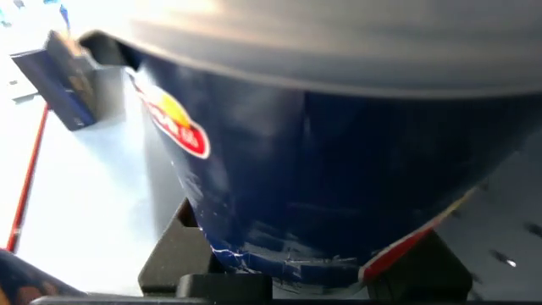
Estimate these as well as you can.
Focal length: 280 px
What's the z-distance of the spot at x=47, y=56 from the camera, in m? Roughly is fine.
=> 0.31 metres.
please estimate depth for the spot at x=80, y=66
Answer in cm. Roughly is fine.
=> 39 centimetres.
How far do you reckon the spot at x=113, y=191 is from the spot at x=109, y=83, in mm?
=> 255 millimetres.
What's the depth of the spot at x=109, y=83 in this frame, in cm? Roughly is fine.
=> 47 centimetres.
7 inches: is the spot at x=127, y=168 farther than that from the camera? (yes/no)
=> Yes.
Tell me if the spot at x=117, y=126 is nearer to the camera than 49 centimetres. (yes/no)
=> Yes.
